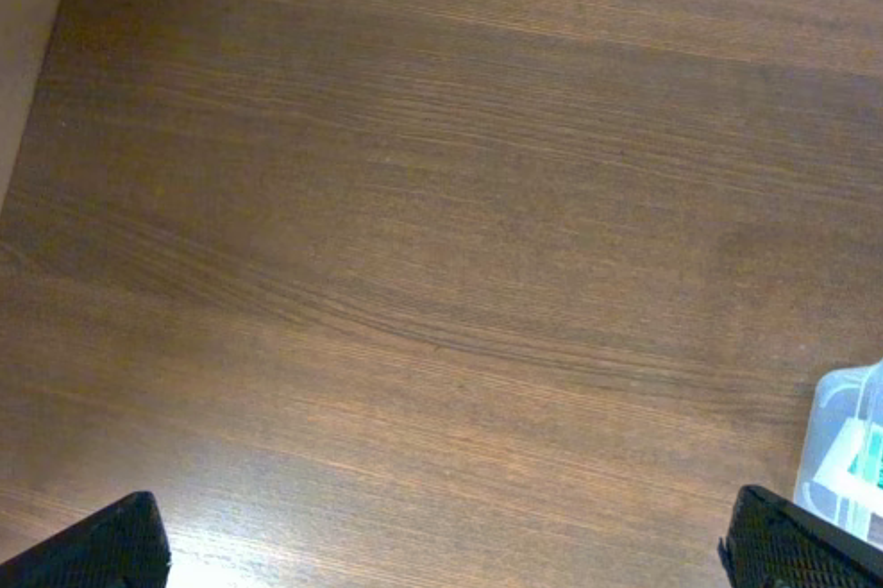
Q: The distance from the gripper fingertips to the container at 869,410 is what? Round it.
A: 0.35 m
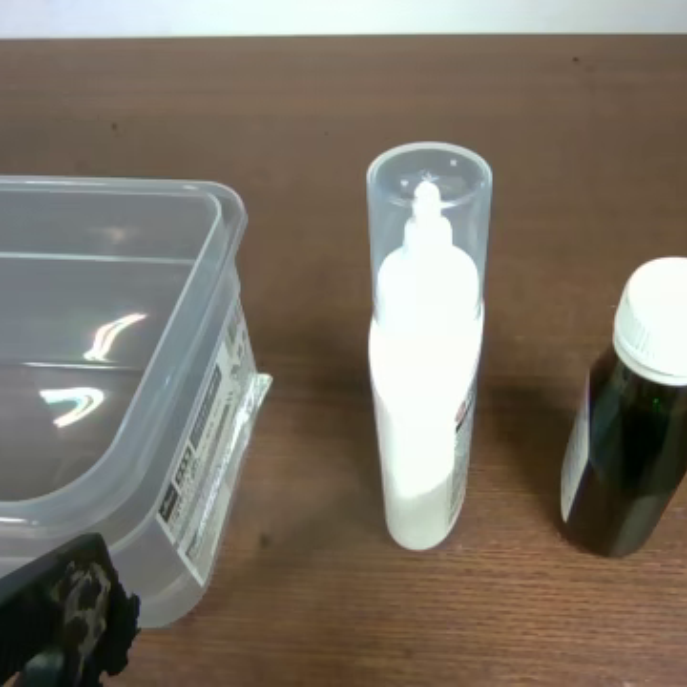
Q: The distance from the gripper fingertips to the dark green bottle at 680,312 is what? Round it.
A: 0.10 m
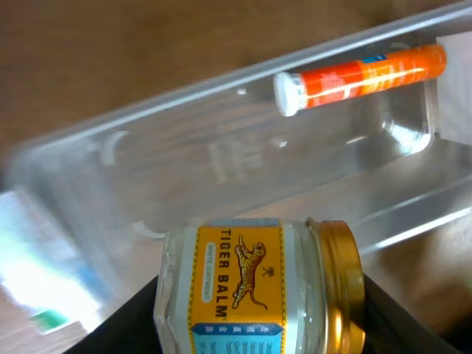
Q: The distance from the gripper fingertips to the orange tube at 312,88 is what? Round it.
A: 0.18 m
